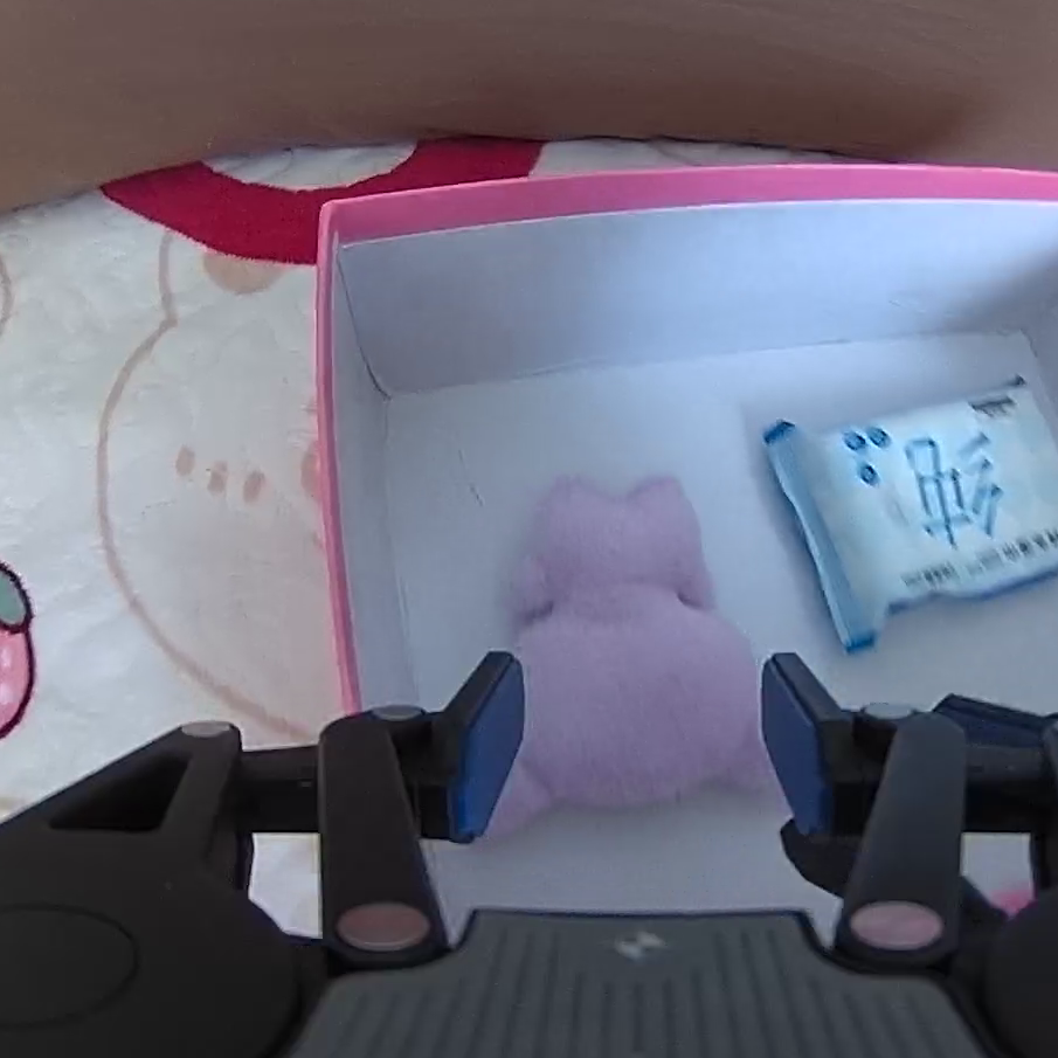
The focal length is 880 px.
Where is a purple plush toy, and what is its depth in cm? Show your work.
Position in the image: (636, 679)
Endpoints: (584, 481), (632, 804)
Span in the image = sqrt((632 - 584)^2 + (804 - 481)^2) = 327 px
True span ≈ 9.9 cm
Distance from the camera = focal length * true span / span in the image = 880 * 9.9 / 327 = 26.6 cm
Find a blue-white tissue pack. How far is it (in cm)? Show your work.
Position in the image: (948, 500)
Endpoints: (901, 413), (970, 599)
Span in the image = sqrt((970 - 901)^2 + (599 - 413)^2) = 198 px
True span ≈ 7.1 cm
Distance from the camera = focal length * true span / span in the image = 880 * 7.1 / 198 = 31.6 cm
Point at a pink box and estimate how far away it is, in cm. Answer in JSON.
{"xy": [506, 337], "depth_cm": 28.6}
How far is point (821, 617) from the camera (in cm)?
29.5
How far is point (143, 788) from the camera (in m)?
0.080
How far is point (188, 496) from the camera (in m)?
0.281
